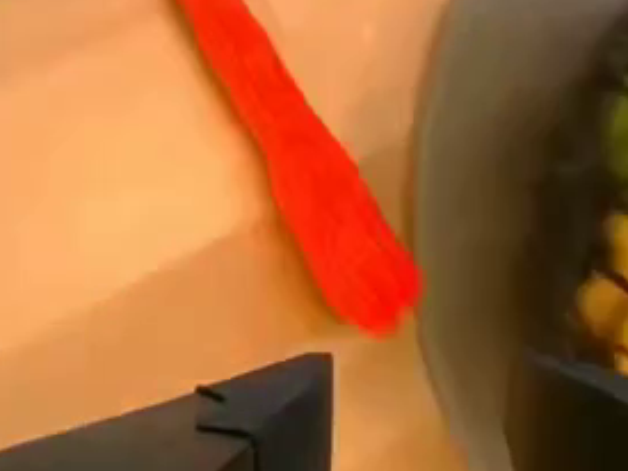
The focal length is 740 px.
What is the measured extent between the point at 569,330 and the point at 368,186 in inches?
3.55

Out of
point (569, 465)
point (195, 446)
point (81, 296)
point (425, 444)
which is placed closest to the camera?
point (195, 446)

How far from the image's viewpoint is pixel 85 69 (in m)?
0.231

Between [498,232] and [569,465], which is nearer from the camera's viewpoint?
[569,465]

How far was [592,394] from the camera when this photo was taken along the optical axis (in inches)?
3.09

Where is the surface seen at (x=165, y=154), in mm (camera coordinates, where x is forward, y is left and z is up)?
(242, 48, 26)

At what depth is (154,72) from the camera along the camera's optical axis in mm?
241

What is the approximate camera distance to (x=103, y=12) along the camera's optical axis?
23.4 cm

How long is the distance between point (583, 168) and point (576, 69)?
0.223 feet

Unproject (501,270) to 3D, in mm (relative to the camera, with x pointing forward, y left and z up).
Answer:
(302, -78, -15)

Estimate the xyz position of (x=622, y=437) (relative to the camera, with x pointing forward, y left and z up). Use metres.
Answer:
(0.072, -0.031, -0.020)

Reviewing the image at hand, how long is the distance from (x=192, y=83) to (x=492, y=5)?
133 mm

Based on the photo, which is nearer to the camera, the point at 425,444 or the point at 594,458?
the point at 594,458

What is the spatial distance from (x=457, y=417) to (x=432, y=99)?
127 mm

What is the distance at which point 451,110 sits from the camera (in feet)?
0.963

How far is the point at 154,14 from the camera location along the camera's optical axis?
241 millimetres

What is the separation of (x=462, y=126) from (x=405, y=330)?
0.084 meters

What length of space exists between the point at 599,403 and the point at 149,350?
0.183 m

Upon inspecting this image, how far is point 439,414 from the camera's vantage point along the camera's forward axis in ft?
0.953

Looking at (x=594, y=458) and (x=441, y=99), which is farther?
(x=441, y=99)

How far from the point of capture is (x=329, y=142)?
24.8 cm

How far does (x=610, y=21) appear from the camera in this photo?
0.327 m

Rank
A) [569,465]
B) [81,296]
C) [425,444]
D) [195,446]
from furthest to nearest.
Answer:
1. [425,444]
2. [81,296]
3. [569,465]
4. [195,446]
